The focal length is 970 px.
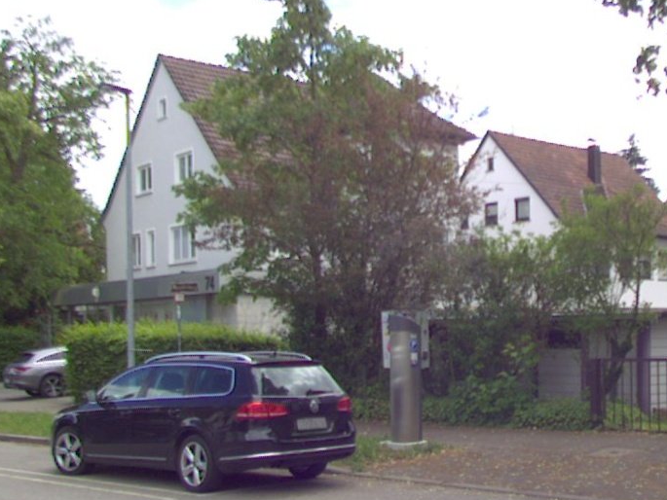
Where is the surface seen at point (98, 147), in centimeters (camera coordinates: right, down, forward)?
(-1020, -432, 4516)

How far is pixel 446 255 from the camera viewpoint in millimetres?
16237

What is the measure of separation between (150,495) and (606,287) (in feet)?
26.2

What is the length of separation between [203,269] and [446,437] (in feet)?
68.1

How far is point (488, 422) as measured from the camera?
16.0 m

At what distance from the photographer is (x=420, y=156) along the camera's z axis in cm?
1820

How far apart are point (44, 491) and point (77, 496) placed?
530 mm

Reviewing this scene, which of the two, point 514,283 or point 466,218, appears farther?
point 466,218

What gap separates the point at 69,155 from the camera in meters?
40.9

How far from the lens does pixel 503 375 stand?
15.8 m

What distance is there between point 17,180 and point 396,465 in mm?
32092

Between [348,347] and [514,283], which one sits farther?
[348,347]

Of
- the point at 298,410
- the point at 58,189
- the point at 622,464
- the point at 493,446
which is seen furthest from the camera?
the point at 58,189

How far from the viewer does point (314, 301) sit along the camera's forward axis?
62.3ft

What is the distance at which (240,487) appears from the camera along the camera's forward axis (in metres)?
11.1

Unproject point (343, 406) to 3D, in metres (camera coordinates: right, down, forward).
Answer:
(0.12, 1.72, 10.98)

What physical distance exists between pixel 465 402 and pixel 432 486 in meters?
5.78

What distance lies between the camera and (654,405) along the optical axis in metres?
16.7

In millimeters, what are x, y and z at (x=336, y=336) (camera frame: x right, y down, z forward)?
(97, 1718, 19959)

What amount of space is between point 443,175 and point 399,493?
8996mm

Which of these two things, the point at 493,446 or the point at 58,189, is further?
the point at 58,189

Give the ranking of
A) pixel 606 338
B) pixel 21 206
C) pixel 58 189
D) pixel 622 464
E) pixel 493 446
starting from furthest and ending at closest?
pixel 58 189, pixel 21 206, pixel 606 338, pixel 493 446, pixel 622 464

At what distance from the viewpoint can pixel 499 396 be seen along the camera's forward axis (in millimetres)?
16032
